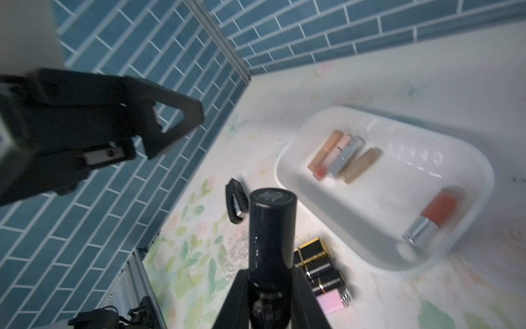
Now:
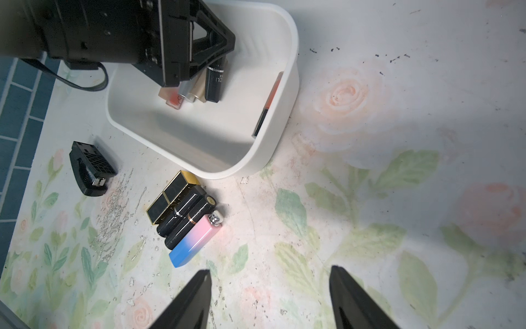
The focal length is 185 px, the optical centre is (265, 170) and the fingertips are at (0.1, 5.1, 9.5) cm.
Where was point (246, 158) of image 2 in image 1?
[409, 270]
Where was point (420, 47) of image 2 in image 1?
out of view
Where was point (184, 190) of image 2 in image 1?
[319, 256]
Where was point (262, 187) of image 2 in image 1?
[403, 288]
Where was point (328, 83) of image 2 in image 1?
[508, 213]
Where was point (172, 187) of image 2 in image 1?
[308, 249]
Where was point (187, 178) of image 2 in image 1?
[323, 246]
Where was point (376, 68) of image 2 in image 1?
out of view
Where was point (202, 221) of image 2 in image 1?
[334, 294]
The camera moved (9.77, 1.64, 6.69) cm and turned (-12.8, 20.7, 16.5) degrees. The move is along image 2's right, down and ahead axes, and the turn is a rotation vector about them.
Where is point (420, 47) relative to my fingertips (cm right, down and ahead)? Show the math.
In image 1: out of view, so can't triangulate
Depth ~ 18.2 cm
Right of the camera ~ 15.3 cm
Down from the camera ~ -11.3 cm
Offset = (right, down, depth) - fingertips = (15.3, -11.3, 18.2) - (0.1, 5.1, 9.5) = (15.2, -16.4, 8.7) cm
Between the fingers? no
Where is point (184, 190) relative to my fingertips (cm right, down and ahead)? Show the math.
In image 1: (319, 256)
Lens distortion: small
With the camera's turn undone = (319, 256) rotated by (12.8, -20.7, -16.5) degrees = (264, 200)
Shift in x = 264 - 184 = 80 px
Pixels from centre = 264 - 265 = -1 px
Depth = (focal length * move right - pixels from centre * move ahead) / shift = (185 * 9.77 - (-1) * 6.69) / 80 = (1807.45 - (-6.69)) / 80 = 1814.14 / 80 = 22.7 cm
Right of the camera ~ -10.0 cm
Down from the camera ~ 2.3 cm
Offset = (right, down, depth) - fingertips = (-10.0, 2.3, 22.7) - (0.1, 5.1, 9.5) = (-10.1, -2.8, 13.2) cm
Between the fingers? no
